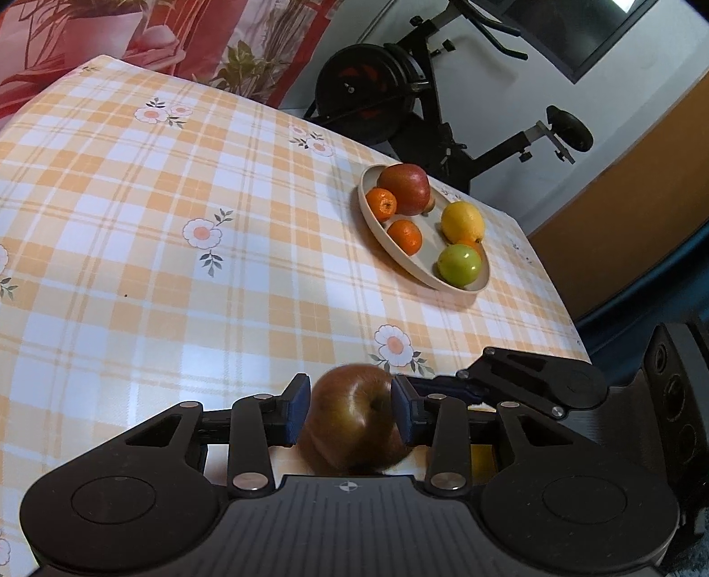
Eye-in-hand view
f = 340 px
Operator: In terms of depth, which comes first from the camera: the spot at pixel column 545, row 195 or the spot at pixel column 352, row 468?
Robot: The spot at pixel column 352, row 468 sits closer.
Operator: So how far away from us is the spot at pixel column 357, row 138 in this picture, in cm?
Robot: Estimated at 139.6 cm.
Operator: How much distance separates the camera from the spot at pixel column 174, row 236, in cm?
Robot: Approximately 21.9 cm.
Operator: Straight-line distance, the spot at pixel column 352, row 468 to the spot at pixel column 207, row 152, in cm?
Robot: That's roughly 29.9 cm.
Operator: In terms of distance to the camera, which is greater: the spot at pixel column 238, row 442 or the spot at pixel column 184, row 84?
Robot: It would be the spot at pixel column 184, row 84.
